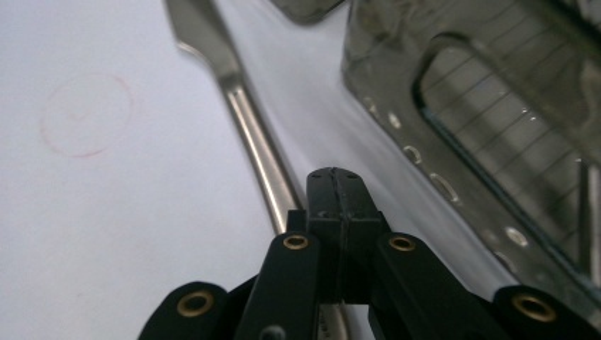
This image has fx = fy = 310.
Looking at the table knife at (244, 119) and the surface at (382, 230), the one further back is the table knife at (244, 119).
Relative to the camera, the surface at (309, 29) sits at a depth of 0.132 m.
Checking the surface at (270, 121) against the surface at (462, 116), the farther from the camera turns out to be the surface at (270, 121).
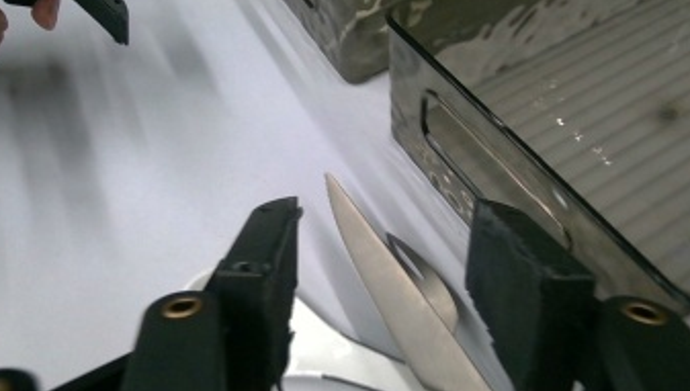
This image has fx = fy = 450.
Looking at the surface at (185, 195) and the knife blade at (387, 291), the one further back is the surface at (185, 195).
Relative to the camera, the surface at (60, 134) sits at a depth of 0.276 m.
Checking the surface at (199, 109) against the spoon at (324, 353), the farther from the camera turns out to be the surface at (199, 109).
